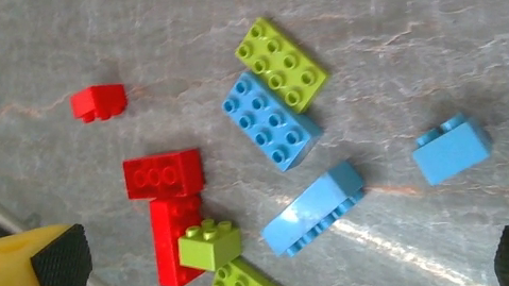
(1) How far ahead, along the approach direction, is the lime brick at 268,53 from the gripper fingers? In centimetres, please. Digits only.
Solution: 18.8
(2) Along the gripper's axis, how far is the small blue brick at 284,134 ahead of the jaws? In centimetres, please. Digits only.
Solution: 15.2
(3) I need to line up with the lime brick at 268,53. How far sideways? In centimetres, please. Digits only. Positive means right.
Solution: -1.5
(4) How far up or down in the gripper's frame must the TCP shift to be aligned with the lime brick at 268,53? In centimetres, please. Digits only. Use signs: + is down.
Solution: 2.7
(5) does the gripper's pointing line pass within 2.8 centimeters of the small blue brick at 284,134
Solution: No.
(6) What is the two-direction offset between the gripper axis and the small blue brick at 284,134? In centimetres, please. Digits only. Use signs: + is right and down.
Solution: -0.4, 6.7
